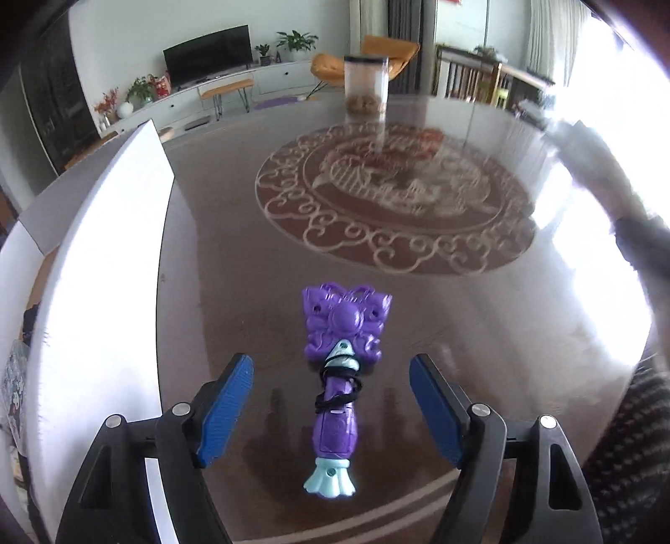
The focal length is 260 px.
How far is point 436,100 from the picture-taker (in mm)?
490

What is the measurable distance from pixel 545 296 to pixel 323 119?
0.41 m

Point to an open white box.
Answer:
(105,272)

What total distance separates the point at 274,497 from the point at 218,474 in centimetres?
3.6

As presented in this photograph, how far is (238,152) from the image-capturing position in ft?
1.04

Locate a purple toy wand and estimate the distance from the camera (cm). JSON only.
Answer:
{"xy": [341, 322], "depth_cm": 14.0}

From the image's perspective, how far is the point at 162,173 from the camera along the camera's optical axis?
0.823 ft

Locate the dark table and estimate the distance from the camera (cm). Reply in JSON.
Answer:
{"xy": [461, 314], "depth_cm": 16.5}

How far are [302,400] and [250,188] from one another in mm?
222

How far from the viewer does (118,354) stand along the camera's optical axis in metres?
0.11

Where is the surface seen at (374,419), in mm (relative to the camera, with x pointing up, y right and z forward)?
(-73, 26, 131)

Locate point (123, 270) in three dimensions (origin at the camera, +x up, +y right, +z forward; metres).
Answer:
(0.014, -0.141, 0.137)

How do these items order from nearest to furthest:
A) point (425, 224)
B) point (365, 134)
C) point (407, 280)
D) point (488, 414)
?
1. point (488, 414)
2. point (407, 280)
3. point (425, 224)
4. point (365, 134)

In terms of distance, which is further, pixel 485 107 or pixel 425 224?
pixel 485 107

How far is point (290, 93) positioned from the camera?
2.09 metres

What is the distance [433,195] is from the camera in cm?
24.1

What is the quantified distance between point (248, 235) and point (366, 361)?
0.15m

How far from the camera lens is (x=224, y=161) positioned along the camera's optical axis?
0.30 metres

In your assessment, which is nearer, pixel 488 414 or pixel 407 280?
pixel 488 414

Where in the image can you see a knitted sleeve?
(628,440)

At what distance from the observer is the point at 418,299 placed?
173 millimetres
